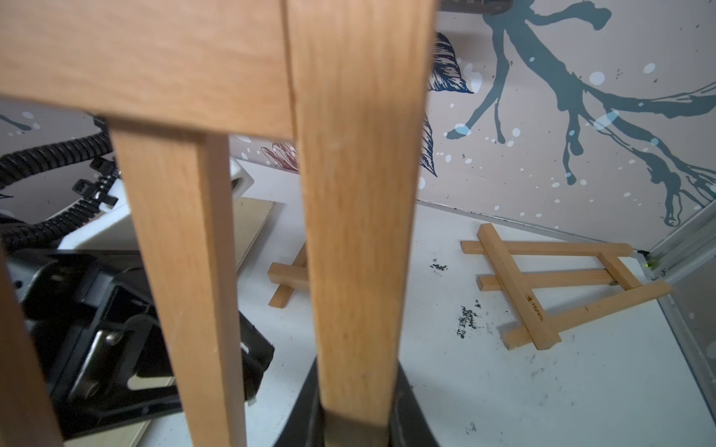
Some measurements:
Can you tell me whether the spot at (566, 301) or the spot at (480, 211) is closer to the camera?
=> the spot at (566, 301)
What's the depth to the spot at (517, 187)?
=> 49.5 cm
I need to know: is the spot at (468, 170) over 100 cm from the camera?
=> no
What's the range from the camera to the spot at (604, 149)?
=> 40.6 cm
